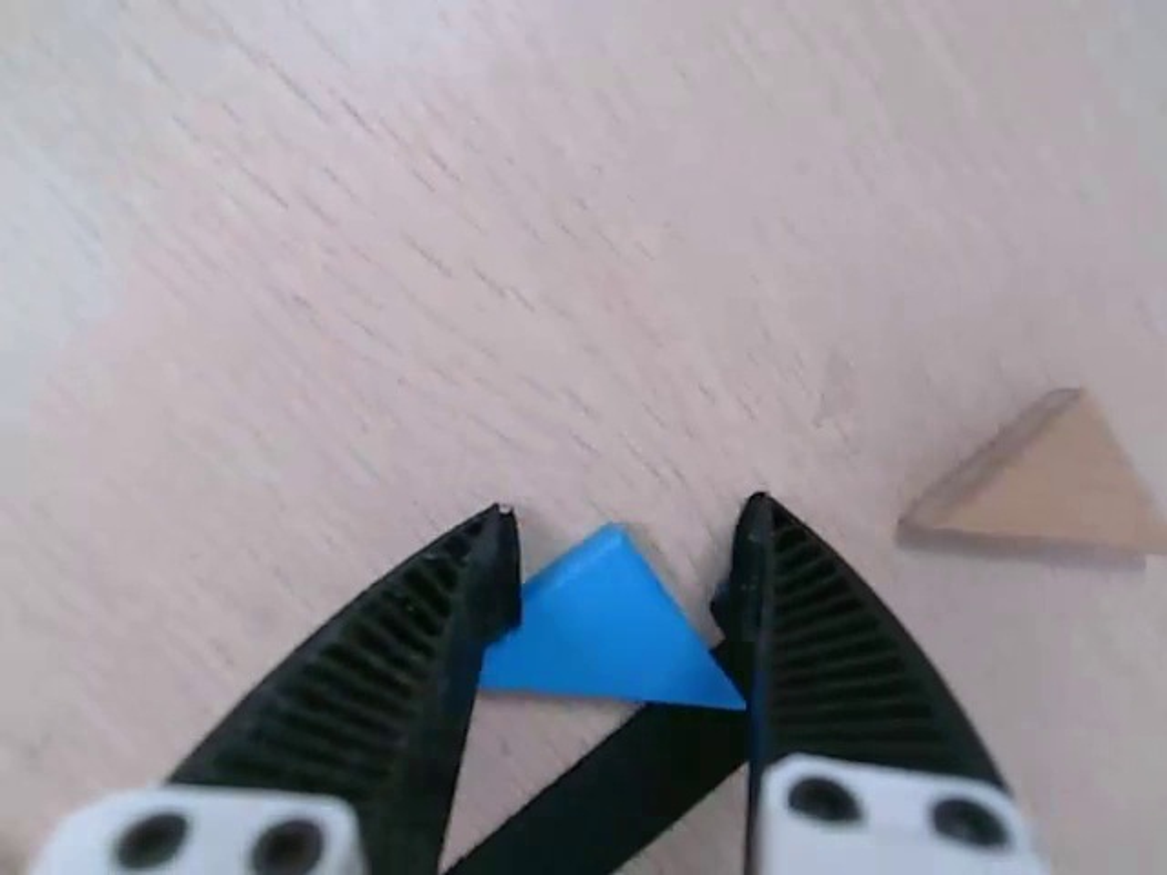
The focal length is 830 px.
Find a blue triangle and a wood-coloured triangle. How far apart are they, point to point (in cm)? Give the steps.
Blue triangle: pixel (606, 631), depth ~ 12.1 cm
Wood-coloured triangle: pixel (1049, 482), depth ~ 13.0 cm
Offset across the image ~ 7.3 cm
Depth offset = 13.0 - 12.1 = 0.9 cm
Straight-line distance = sqrt(offset across the image**2 + depth offset**2) = sqrt(7.3**2 + 0.9**2) = 7.4 cm
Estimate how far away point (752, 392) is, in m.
0.127
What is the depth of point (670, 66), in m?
0.122
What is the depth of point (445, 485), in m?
0.121
